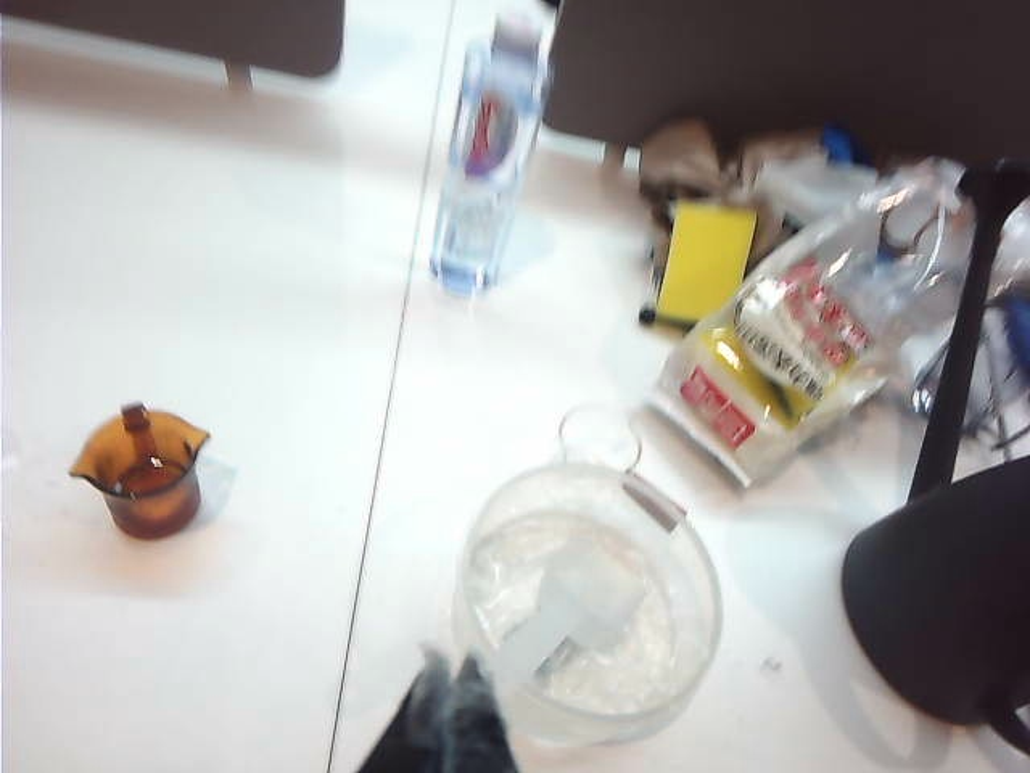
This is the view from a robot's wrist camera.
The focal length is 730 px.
Scanning the photo from top to bottom, do you reach the amber cup before the yellow sponge? No
Turn this photo 90° to the right: does the yellow sponge end up above or below the amber cup? Below
Cropping away the upper part of the picture bit by bit, which of the yellow sponge or the amber cup is the last to remain? The amber cup
With the photo rotated by one half turn, is the yellow sponge to the left or right of the amber cup? Left
With focus locked on the amber cup, does the yellow sponge sit in front of the focus or behind the focus? Behind the focus
Suppose both were swapped for identical balls at the same spots. Which ball would appear larger, the amber cup or the yellow sponge? The amber cup
